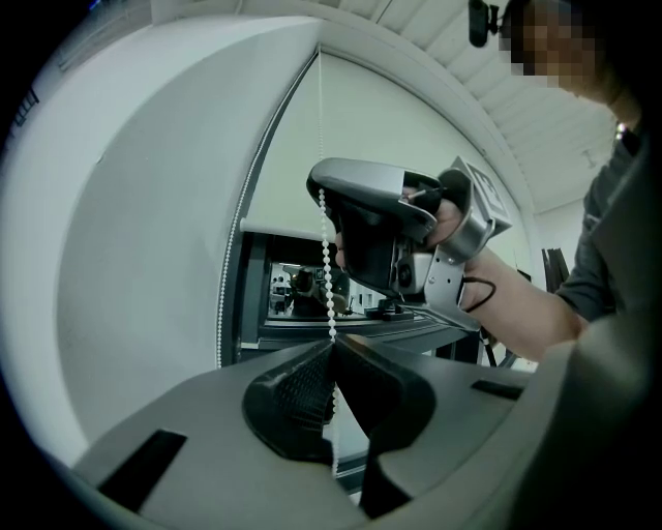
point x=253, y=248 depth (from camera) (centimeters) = 28.9
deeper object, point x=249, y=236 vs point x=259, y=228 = point x=249, y=236
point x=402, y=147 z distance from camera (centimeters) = 40.3
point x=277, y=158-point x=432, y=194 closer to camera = point x=432, y=194
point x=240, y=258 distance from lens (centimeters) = 25.7
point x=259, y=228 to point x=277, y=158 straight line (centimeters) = 15.5
